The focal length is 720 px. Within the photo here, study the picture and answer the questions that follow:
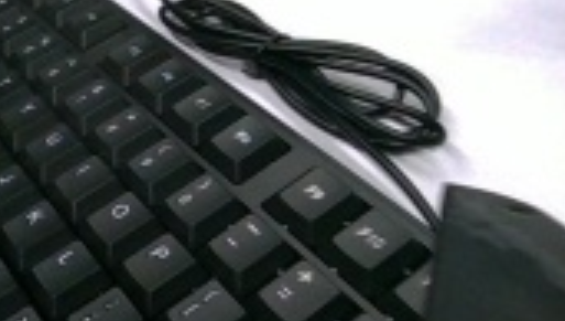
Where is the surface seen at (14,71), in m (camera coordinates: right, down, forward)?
(-0.092, -0.031, 0.237)

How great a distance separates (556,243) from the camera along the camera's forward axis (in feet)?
0.28

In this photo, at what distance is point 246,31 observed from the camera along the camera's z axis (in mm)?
256

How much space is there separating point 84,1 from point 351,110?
106mm

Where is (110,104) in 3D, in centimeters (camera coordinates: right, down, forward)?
(-5.2, -1.7, 21.2)

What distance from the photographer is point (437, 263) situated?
0.329 feet

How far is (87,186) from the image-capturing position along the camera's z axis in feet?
0.62

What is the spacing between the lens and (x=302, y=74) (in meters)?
0.23

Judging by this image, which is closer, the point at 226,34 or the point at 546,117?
the point at 546,117

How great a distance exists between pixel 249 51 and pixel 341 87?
3.5 centimetres

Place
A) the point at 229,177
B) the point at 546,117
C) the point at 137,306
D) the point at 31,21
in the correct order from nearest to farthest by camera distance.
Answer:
the point at 137,306 → the point at 229,177 → the point at 546,117 → the point at 31,21

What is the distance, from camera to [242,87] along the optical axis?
0.805 feet

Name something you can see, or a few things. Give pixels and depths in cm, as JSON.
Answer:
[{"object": "keys", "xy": [94, 206], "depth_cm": 18.8}]

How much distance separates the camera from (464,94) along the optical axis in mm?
236

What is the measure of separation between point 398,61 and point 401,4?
4.9 centimetres

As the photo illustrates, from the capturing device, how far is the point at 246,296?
6.58 inches

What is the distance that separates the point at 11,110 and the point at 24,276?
0.207 feet

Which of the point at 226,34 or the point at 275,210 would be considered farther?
the point at 226,34
